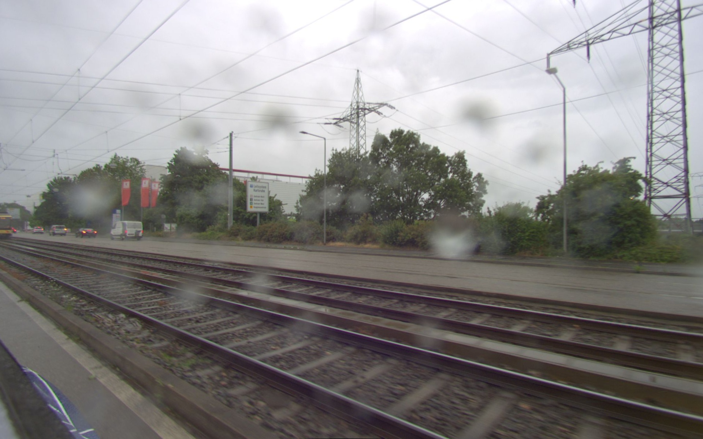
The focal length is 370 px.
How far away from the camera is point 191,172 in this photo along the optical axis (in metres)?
58.1

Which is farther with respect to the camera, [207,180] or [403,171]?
[207,180]

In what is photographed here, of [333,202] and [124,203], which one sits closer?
[333,202]

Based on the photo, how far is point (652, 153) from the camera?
2912cm

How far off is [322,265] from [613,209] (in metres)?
13.7

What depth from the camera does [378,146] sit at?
115 feet

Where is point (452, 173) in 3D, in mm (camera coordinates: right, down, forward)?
(9953, -4131, 34326)

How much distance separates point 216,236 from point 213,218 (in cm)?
994

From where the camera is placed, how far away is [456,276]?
11.9 metres

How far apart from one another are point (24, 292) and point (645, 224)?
22.8 metres

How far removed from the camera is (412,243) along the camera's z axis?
24.6 m

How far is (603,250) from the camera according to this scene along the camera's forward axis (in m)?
17.1

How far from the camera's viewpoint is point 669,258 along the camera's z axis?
15.5 metres

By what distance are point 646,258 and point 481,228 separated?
299 inches

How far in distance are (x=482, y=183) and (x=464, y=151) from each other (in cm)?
348

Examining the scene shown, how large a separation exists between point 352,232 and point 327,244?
2822 millimetres

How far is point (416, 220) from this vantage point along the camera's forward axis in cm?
3061

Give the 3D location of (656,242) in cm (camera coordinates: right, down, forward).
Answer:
(1391, 107, 1639)

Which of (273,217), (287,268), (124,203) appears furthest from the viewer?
(124,203)

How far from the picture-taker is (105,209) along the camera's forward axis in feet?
233

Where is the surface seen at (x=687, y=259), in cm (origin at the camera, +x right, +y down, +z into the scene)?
(1425, 168, 1526)

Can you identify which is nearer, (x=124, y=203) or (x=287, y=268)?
(x=287, y=268)

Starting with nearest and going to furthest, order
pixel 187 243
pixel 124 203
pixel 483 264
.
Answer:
pixel 483 264, pixel 187 243, pixel 124 203
